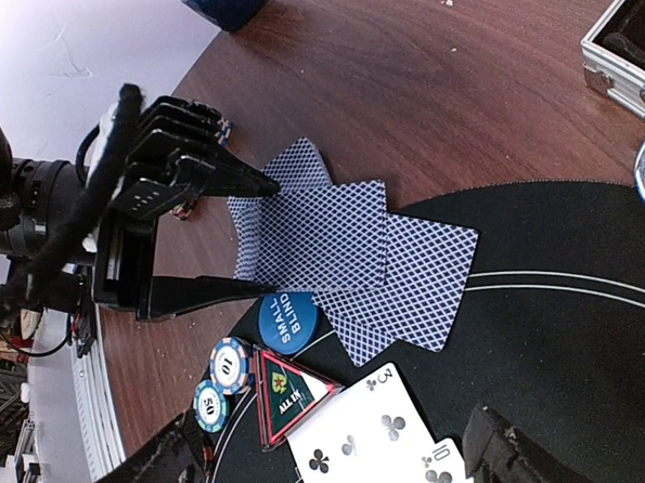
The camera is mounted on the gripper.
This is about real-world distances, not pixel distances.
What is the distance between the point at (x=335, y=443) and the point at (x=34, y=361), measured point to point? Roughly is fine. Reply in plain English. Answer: Straight-line distance, the point at (x=335, y=443) to the point at (x=34, y=361): 36 inches.
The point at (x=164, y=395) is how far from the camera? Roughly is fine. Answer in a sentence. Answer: The camera is separated from the point at (x=164, y=395) by 12 inches.
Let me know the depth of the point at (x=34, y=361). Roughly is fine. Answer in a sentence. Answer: The point at (x=34, y=361) is at a depth of 27 inches.
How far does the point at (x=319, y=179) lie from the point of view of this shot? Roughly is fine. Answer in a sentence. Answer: The z-distance from the camera to the point at (x=319, y=179) is 10 inches.
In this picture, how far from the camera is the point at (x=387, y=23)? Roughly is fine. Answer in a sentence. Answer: Along the camera's viewing axis, the point at (x=387, y=23) is 10 inches out.
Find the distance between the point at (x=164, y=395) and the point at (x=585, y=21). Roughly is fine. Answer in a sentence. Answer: Going straight from the point at (x=164, y=395) to the point at (x=585, y=21) covers 17 inches.
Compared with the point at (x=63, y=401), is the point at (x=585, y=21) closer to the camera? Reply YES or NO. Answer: YES
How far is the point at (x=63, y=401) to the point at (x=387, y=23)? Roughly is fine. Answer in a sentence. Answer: The point at (x=387, y=23) lies at a distance from the point at (x=63, y=401) of about 28 inches.
